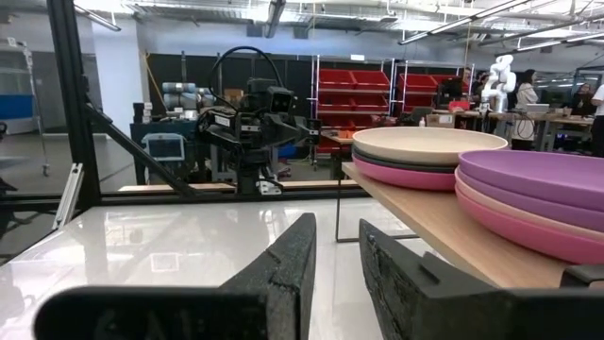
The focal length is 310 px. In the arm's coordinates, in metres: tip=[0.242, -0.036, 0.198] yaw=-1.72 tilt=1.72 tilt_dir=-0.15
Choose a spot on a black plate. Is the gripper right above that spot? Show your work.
Black plate: at (447, 169)
Spot straight below the gripper: below the picture
Gap right in the picture ≈ 0.151 m
Gap up in the picture ≈ 0.229 m
Picture right, in the arm's axes = (cos(yaw), sin(yaw)) = (cos(-1.72), sin(-1.72)) = (-0.149, -0.989)
Picture up, in the arm's axes = (-sin(yaw), cos(yaw)) = (0.989, -0.149)
Move = gap right × picture right + gap up × picture up = 0.151 × (-0.149, -0.989) + 0.229 × (0.989, -0.149) = (0.204, -0.183) m
New position = tip + move = (0.242, -0.036) + (0.204, -0.183) = (0.446, -0.219) m
Length of the move = √(0.204² + (-0.183)²) = 0.274 m
Lined up (within 0.02 m)? 0.274 ≥ 0.02, so no
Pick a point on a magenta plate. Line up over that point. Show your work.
Magenta plate: at (427, 180)
Spot straight below the gripper: below the picture
Gap right in the picture ≈ 0.133 m
Gap up in the picture ≈ 0.238 m
Picture right, in the arm's axes = (cos(yaw), sin(yaw)) = (cos(-1.72), sin(-1.72)) = (-0.149, -0.989)
Picture up, in the arm's axes = (-sin(yaw), cos(yaw)) = (0.989, -0.149)
Move = gap right × picture right + gap up × picture up = 0.133 × (-0.149, -0.989) + 0.238 × (0.989, -0.149) = (0.216, -0.167) m
New position = tip + move = (0.242, -0.036) + (0.216, -0.167) = (0.458, -0.203) m
Length of the move = √(0.216² + (-0.167)²) = 0.273 m
Lined up already (within 0.02 m)? 0.273 ≥ 0.02, so no
